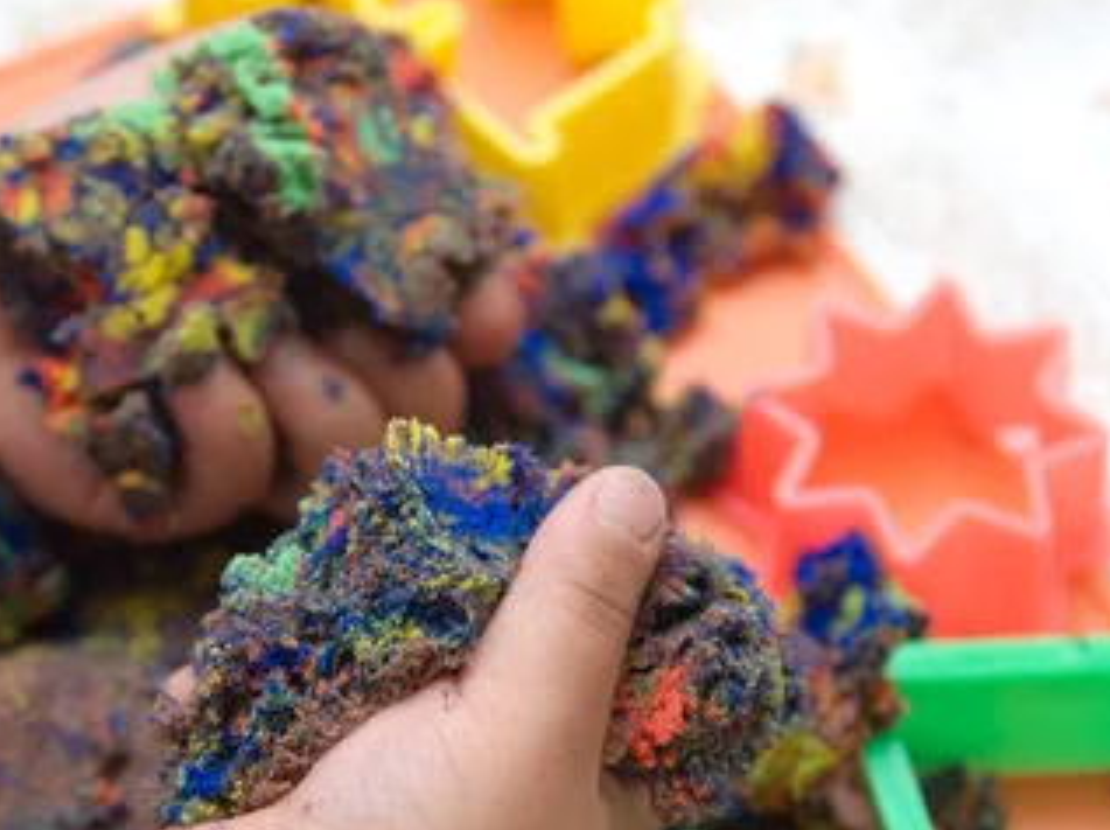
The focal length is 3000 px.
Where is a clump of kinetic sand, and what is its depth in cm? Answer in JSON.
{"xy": [428, 618], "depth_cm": 37.8}
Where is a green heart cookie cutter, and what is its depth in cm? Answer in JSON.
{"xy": [1069, 737], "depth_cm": 46.3}
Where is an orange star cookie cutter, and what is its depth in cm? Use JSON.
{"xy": [982, 415], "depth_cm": 50.6}
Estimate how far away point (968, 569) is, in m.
0.474
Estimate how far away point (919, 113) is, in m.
0.565
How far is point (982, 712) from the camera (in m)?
0.458
